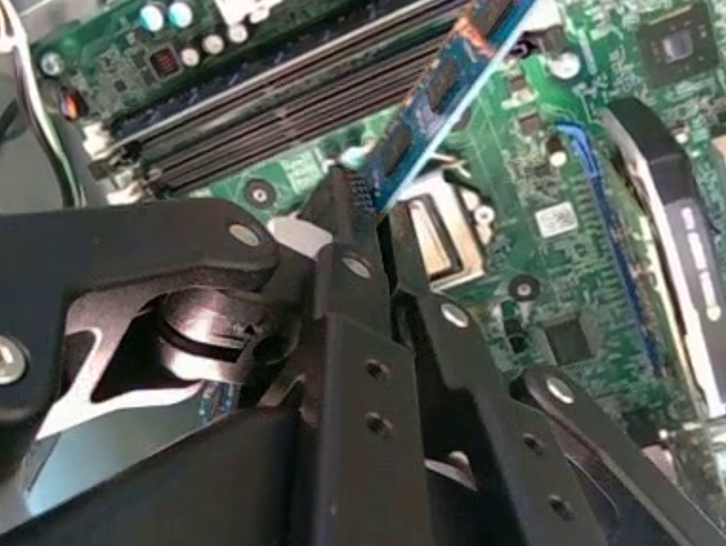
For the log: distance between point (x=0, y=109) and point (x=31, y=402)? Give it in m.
Roughly 0.241 m.
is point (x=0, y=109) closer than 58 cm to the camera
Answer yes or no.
Yes.
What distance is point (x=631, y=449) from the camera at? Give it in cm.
The depth is 11.7 cm.
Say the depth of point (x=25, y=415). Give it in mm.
Depth: 70 mm.
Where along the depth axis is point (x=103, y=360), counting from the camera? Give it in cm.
Its depth is about 9.9 cm.
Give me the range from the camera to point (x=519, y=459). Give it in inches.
The depth is 3.7 in.
